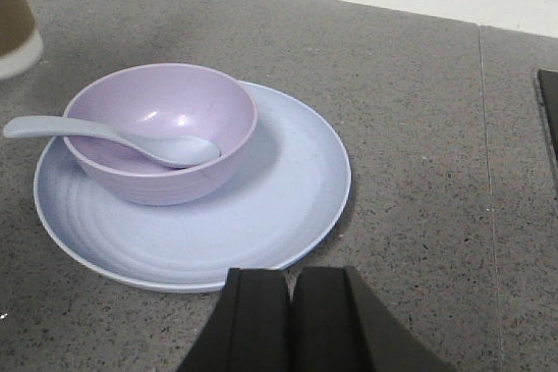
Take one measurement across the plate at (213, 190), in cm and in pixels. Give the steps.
Real size ≈ 20.5 cm
Edge pixels: (52, 238), (346, 152)
Apparent size = √((346 − 52)² + (238 − 152)²) = 306 px
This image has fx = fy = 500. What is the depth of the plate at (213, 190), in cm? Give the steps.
Distance = focal length × real size / apparent size = 500 × 20.5 / 306 = 33.5 cm
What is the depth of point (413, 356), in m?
0.075
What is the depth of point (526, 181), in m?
0.415
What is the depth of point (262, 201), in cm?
36.8
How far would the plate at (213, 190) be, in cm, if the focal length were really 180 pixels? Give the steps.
Distance = focal length × real size / apparent size = 180 × 20.5 / 306 = 12.1 cm
